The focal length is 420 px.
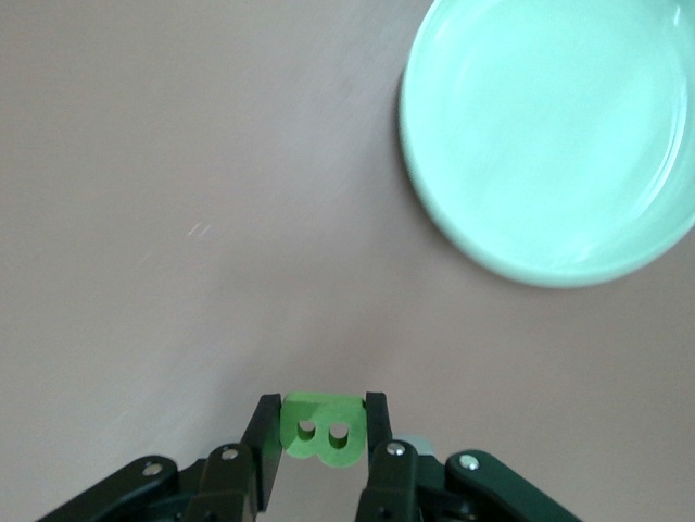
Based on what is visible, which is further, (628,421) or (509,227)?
(628,421)

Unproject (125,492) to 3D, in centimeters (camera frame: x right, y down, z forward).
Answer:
(-5.3, 5.4, 9.9)

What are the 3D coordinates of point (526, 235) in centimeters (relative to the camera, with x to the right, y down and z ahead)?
(11.1, -1.7, 26.3)

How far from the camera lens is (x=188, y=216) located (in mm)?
261

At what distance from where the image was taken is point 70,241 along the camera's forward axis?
260mm

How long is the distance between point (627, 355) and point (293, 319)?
226 millimetres

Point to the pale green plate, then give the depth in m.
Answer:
(554, 143), 0.262 m

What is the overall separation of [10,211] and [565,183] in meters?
0.35

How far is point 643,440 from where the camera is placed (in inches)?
11.43

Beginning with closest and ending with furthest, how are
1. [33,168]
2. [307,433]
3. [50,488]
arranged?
[307,433] < [33,168] < [50,488]

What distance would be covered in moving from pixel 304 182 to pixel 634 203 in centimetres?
20.9

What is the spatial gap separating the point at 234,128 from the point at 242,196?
41 mm

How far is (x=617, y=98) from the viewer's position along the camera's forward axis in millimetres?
260

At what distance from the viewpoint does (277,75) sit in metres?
0.25

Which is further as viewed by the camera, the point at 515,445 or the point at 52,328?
the point at 515,445

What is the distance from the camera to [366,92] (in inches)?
10.10

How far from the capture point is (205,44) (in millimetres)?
250

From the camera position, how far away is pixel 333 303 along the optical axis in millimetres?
271
